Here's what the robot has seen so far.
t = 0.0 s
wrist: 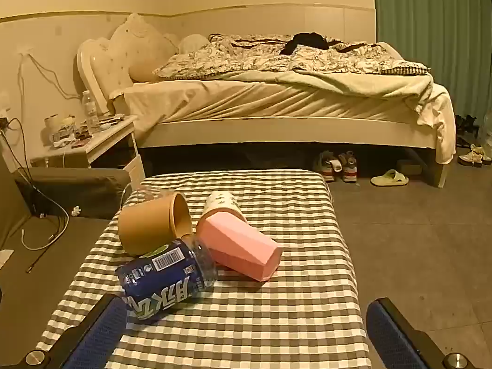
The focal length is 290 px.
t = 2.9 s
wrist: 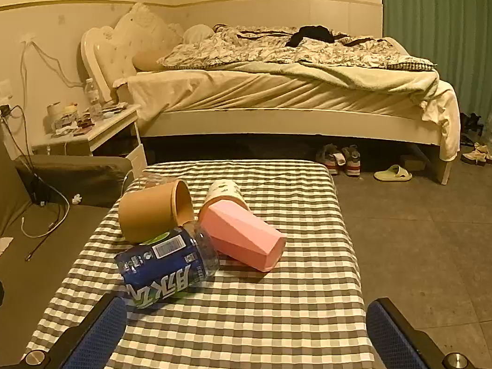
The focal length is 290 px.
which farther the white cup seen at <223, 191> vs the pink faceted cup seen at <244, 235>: white cup
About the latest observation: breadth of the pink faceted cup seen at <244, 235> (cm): 6
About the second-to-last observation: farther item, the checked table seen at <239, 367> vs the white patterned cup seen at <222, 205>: white patterned cup
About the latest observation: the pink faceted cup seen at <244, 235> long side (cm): 11
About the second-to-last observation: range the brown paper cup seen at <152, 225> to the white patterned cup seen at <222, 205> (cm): 10
